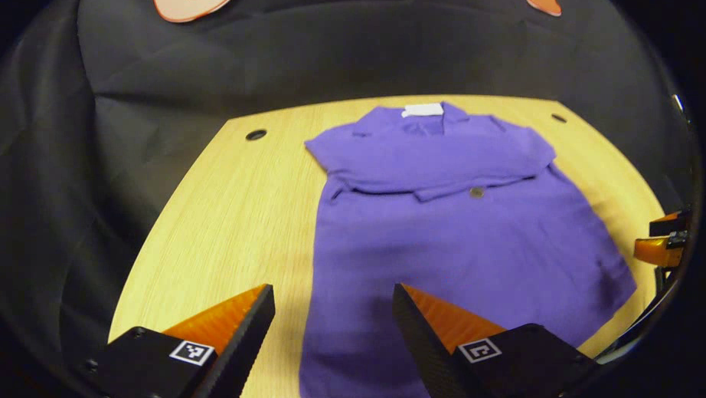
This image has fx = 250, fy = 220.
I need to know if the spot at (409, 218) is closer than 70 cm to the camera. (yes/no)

Yes

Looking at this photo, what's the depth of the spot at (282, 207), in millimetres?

375 mm

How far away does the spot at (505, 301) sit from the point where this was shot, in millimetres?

215 mm

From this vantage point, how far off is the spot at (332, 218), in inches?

13.3 in

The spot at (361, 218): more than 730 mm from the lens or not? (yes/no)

No

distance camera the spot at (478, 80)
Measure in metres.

0.564 m

